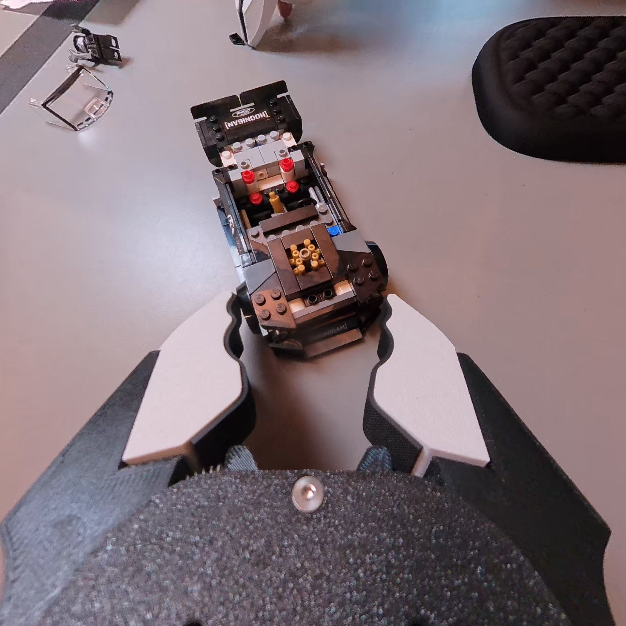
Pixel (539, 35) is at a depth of 193 mm.
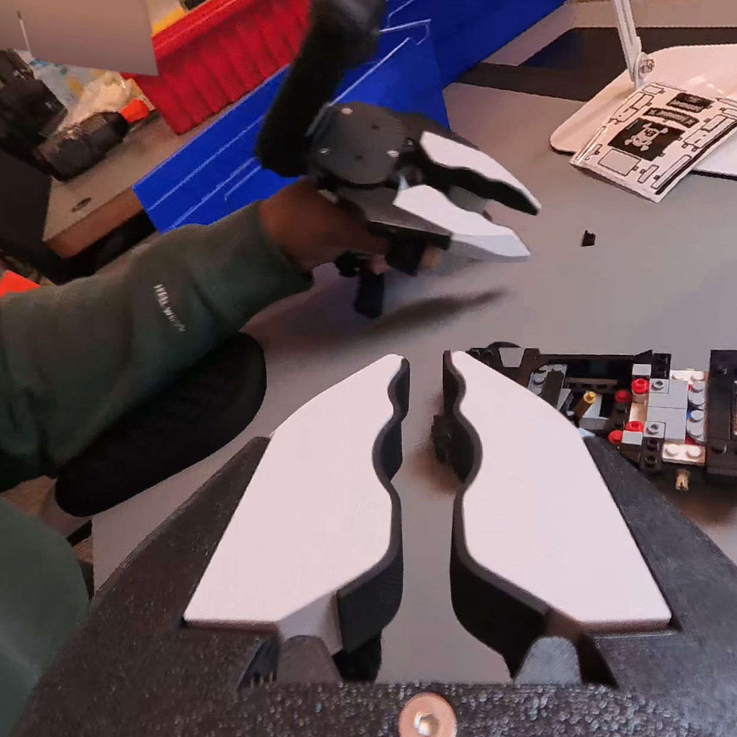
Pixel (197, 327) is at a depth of 376 mm.
